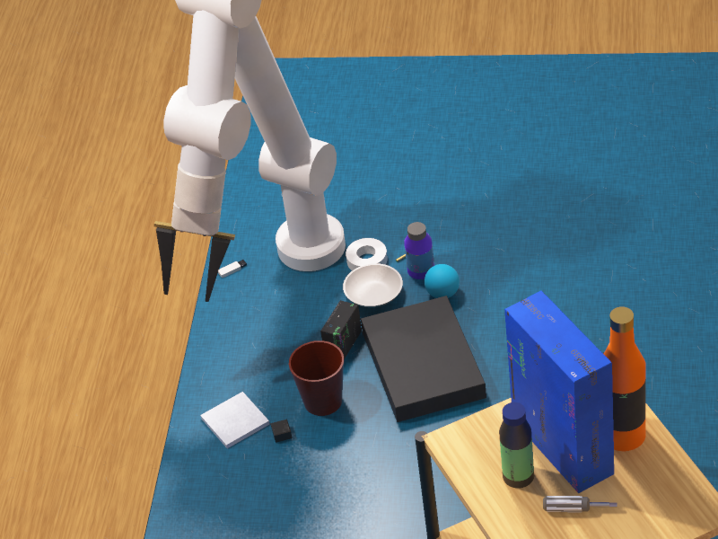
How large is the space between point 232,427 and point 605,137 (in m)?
0.88

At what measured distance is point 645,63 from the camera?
12.014ft

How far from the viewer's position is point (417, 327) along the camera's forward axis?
126.07 inches

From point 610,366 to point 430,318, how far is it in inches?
27.39

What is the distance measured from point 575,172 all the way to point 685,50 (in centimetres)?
128.2

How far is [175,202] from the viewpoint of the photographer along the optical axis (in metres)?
2.99

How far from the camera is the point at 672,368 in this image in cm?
313.2

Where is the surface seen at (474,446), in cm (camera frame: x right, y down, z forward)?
(15.6, 24.0, 275.7)

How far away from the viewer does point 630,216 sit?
133.21 inches

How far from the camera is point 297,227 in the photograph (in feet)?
10.92

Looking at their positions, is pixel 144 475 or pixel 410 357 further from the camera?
pixel 144 475

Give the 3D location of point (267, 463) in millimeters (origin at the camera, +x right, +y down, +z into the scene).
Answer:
(-138, 294, 3078)

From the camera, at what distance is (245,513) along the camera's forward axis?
9.888 feet

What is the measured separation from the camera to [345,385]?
3176mm

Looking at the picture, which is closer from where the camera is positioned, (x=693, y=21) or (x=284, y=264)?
(x=284, y=264)

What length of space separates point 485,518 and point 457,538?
26.1 centimetres

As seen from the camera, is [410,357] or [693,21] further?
[693,21]

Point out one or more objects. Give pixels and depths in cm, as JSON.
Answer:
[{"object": "tile", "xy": [234, 419], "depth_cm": 313.7}, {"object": "ball", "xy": [442, 281], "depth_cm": 324.9}]
